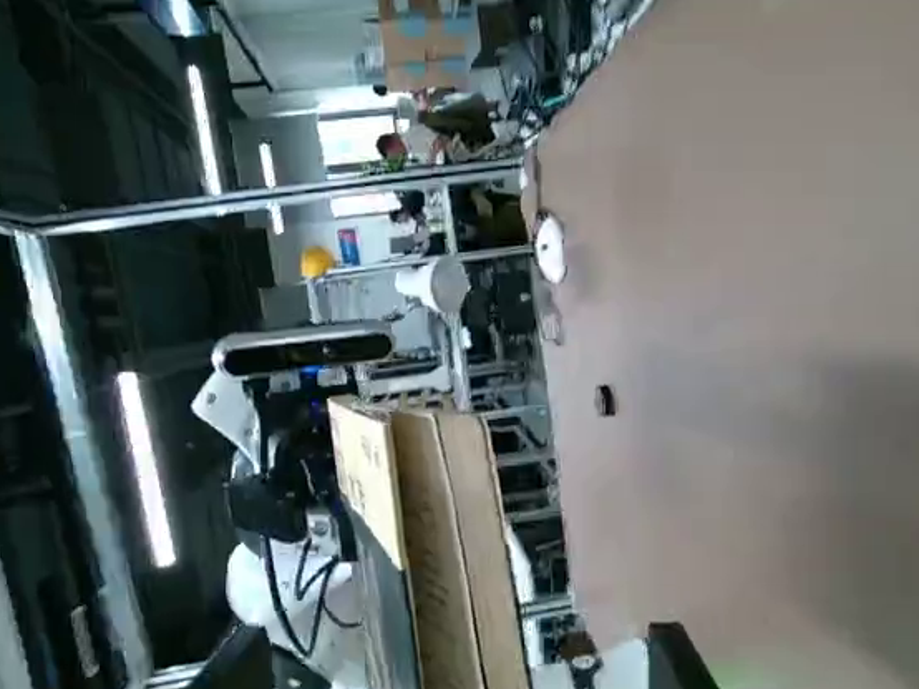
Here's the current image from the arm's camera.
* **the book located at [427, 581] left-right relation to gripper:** Left
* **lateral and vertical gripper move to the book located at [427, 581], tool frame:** Left 1.9 cm and down 2.2 cm
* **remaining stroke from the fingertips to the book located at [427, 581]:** 8.2 cm
